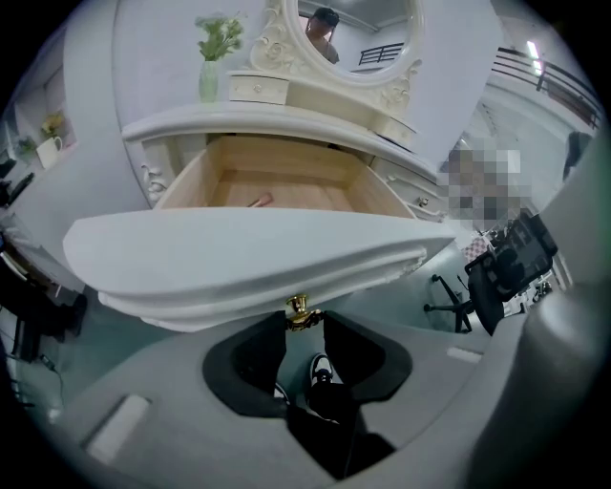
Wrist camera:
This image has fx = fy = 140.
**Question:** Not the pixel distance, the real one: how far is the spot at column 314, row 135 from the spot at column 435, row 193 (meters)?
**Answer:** The spot at column 314, row 135 and the spot at column 435, row 193 sit about 0.412 m from each other.

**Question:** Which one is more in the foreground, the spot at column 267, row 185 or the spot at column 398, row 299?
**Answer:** Between the spot at column 267, row 185 and the spot at column 398, row 299, the one that comes first in depth is the spot at column 267, row 185.

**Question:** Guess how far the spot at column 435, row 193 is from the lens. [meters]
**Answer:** The distance from the camera to the spot at column 435, row 193 comes out to 0.343 m.

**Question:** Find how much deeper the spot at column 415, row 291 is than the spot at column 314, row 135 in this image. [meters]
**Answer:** From the viewpoint, the spot at column 415, row 291 is farther than the spot at column 314, row 135 by approximately 0.787 m.

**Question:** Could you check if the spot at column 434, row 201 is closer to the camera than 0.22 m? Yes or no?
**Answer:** no

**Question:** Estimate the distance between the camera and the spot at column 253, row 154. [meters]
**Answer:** In camera coordinates, the spot at column 253, row 154 has a depth of 0.274 m.

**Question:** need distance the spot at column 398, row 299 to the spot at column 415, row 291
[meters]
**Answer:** The direct distance between the spot at column 398, row 299 and the spot at column 415, row 291 works out to 0.240 m.

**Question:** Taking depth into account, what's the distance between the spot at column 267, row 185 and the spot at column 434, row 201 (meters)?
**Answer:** In the real scene, the spot at column 267, row 185 and the spot at column 434, row 201 are separated by 0.507 m, point to point.

